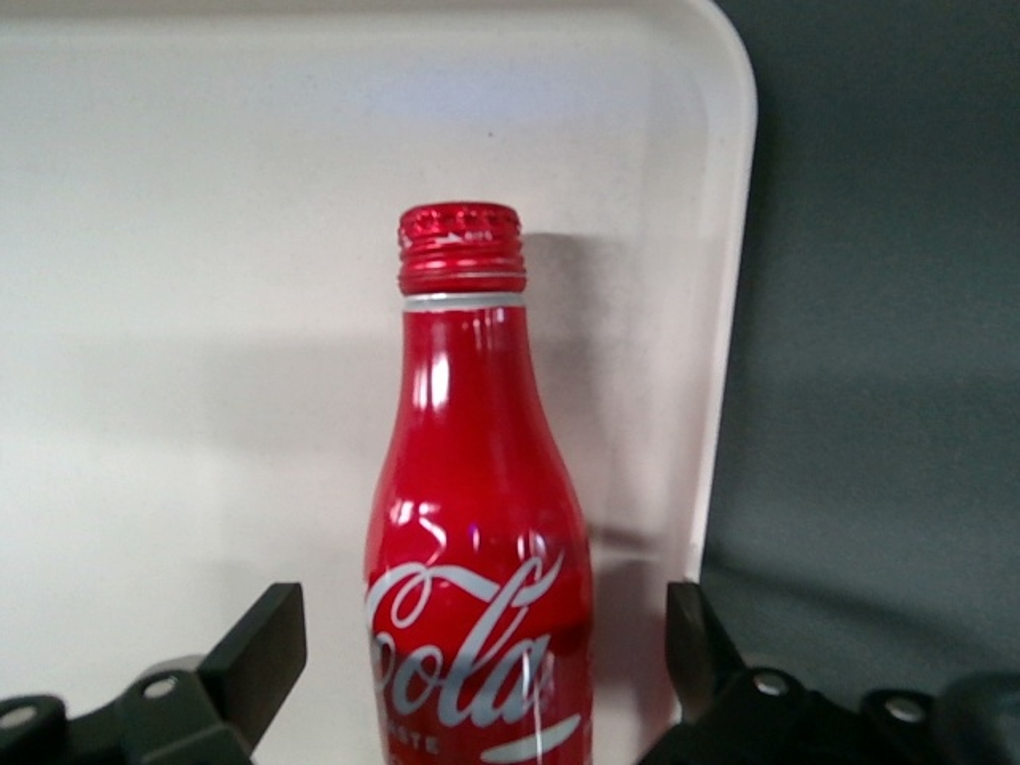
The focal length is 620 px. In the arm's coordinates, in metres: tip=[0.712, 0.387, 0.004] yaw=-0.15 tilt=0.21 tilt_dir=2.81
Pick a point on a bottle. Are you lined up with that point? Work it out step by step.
Bottle: pixel (477, 544)
Going straight down, the gripper lands at: (478, 594)
Gap right in the picture ≈ 0.009 m
Gap up in the picture ≈ 0.024 m
Picture right, in the arm's axes = (cos(yaw), sin(yaw)) = (cos(-0.15), sin(-0.15)) = (0.989, -0.149)
Picture up, in the arm's axes = (-sin(yaw), cos(yaw)) = (0.149, 0.989)
Move = gap right × picture right + gap up × picture up = 0.009 × (0.989, -0.149) + 0.024 × (0.149, 0.989) = (0.012, 0.022) m
Target = tip + move = (0.712, 0.387) + (0.012, 0.022) = (0.724, 0.409) m
Distance to move = √(0.012² + 0.022²) = 0.025 m
Lined up (within 0.02 m)? 0.025 ≥ 0.02, so no
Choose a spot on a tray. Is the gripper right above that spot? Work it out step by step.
Tray: pixel (192, 239)
Going straight down, the gripper lands at: (478, 594)
Gap right in the picture ≈ -0.097 m
Gap up in the picture ≈ 0.097 m
Picture right, in the arm's axes = (cos(yaw), sin(yaw)) = (cos(-0.15), sin(-0.15)) = (0.989, -0.149)
Picture up, in the arm's axes = (-sin(yaw), cos(yaw)) = (0.149, 0.989)
Move = gap right × picture right + gap up × picture up = -0.097 × (0.989, -0.149) + 0.097 × (0.149, 0.989) = (-0.081, 0.110) m
Target = tip + move = (0.712, 0.387) + (-0.081, 0.110) = (0.631, 0.497) m
Distance to move = √((-0.081)² + 0.110²) = 0.137 m
Lined up (within 0.02 m)? 0.137 ≥ 0.02, so no
